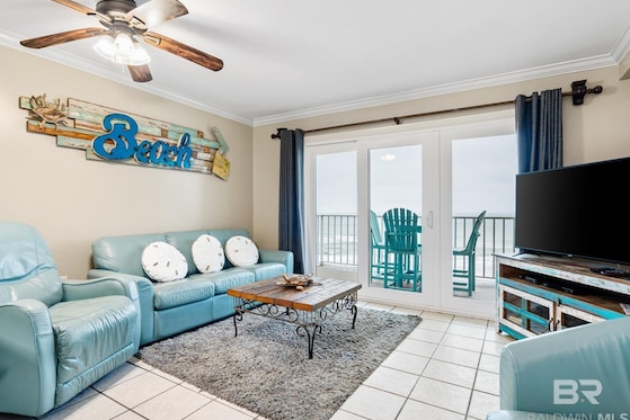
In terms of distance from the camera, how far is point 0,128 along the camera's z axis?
241 centimetres

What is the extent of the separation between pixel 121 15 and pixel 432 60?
2.42 metres

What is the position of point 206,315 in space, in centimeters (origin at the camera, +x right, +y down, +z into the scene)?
(-101, 98, 299)

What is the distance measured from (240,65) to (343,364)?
2.68 m

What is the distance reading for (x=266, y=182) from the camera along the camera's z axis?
187 inches

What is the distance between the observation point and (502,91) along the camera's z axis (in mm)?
3305

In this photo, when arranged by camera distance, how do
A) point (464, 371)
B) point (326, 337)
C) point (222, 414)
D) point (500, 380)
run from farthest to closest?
point (326, 337)
point (464, 371)
point (222, 414)
point (500, 380)

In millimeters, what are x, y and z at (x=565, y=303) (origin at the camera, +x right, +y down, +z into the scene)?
(1697, 638, 2271)

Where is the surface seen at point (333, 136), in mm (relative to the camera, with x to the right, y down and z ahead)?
(226, -941, 4234)

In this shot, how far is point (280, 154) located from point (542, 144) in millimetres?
2960

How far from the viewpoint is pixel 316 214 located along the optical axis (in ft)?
14.6

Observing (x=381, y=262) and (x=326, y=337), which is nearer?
(x=326, y=337)

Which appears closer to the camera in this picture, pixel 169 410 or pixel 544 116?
pixel 169 410

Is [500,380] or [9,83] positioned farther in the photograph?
[9,83]

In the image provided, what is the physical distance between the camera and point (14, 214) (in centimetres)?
248

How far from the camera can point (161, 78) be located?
3275mm

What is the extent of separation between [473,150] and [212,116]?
3.14 m

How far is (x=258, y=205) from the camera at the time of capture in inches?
190

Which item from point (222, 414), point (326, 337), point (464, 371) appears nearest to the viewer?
point (222, 414)

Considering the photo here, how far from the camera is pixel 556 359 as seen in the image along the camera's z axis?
1212 millimetres

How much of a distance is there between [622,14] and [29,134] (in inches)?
174

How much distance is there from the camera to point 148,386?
2.03 m

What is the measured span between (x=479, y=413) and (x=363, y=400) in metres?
0.63
